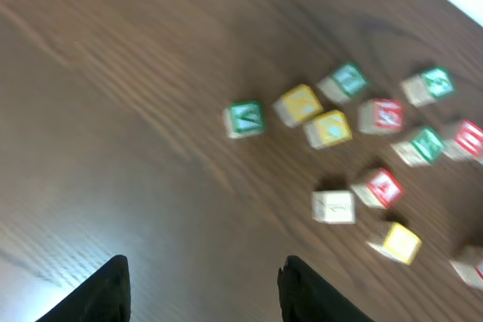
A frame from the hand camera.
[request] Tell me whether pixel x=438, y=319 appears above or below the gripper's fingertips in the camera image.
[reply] Pixel x=438, y=319 appears below the gripper's fingertips in the camera image.
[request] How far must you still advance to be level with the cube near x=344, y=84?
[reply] 27.2 cm in the pointing direction.
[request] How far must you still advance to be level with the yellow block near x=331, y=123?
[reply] 24.8 cm in the pointing direction.
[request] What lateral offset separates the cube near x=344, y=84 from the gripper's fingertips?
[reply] Probably 14.9 cm right.
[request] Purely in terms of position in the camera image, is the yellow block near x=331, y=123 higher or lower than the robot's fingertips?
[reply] In the camera image, the yellow block near x=331, y=123 appears higher than the robot's fingertips.
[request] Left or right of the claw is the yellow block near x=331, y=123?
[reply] It's right for the yellow block near x=331, y=123.
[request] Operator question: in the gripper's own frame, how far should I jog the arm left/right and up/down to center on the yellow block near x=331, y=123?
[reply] It's 13.3 cm right and 4.3 cm down.
